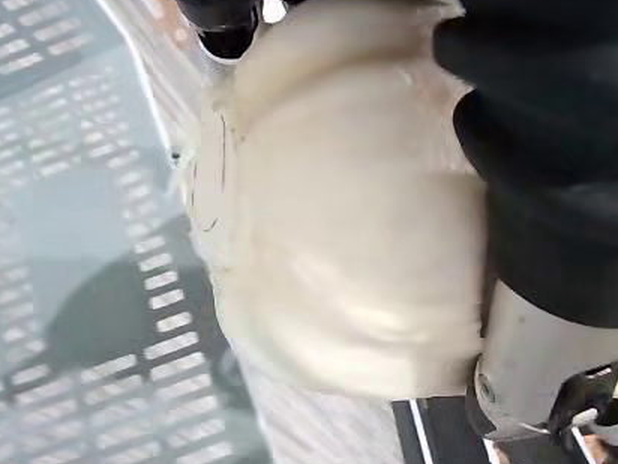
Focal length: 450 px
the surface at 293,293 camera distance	10.2 centimeters
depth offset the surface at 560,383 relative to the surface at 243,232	-2.3 centimeters
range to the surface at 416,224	8.7 centimeters
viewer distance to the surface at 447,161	8.2 centimeters
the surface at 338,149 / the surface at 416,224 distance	2.1 centimeters
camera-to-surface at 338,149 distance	8.9 centimeters
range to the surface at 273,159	9.6 centimeters
